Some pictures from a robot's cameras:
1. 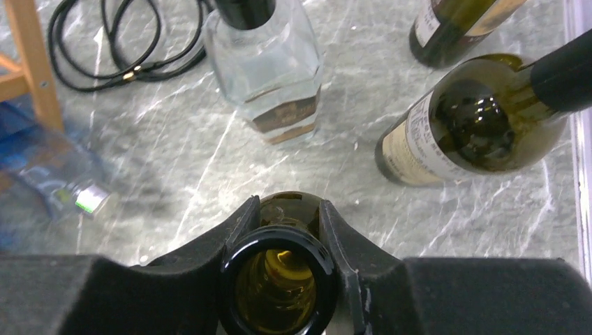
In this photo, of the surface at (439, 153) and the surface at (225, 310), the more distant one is the surface at (439, 153).
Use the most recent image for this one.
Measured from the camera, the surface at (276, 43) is 163 mm away.
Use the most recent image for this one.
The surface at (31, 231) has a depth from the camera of 374 mm.
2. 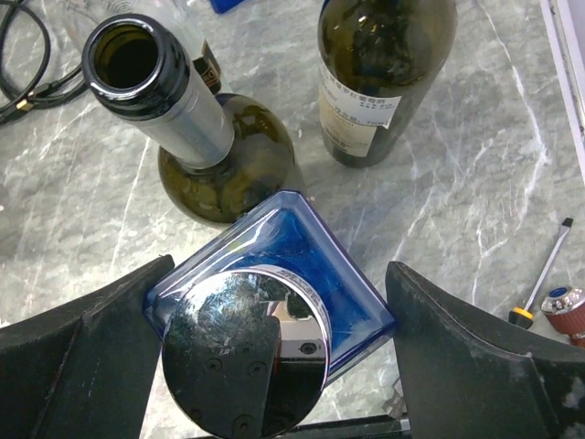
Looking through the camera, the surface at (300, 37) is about 412 mm away.
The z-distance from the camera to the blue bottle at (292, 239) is 119 mm.
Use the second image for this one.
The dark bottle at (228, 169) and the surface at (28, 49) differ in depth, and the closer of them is the dark bottle at (228, 169).
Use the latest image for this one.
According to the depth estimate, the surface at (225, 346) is 102 mm from the camera.
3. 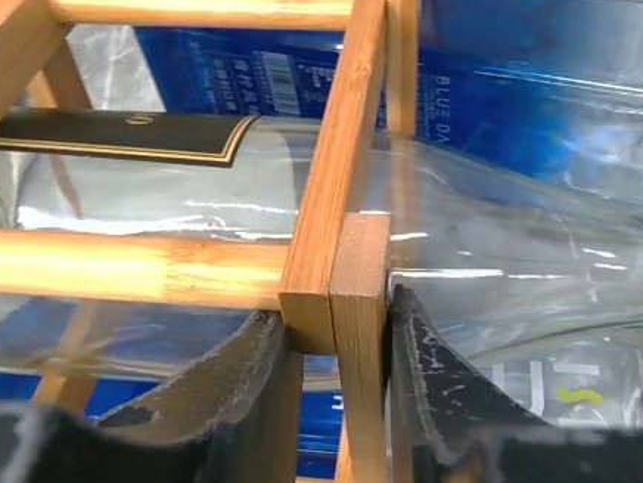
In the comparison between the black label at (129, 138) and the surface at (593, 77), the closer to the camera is the black label at (129, 138).
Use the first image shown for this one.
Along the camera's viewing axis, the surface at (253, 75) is 174 mm out.
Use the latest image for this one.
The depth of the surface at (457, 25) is 226 mm.
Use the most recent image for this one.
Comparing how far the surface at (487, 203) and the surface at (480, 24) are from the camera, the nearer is the surface at (487, 203).
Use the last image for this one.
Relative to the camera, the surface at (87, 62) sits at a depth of 373 mm.
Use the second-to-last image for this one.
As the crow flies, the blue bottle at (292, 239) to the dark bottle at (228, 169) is 76 mm.
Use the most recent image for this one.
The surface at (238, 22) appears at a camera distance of 185 mm.
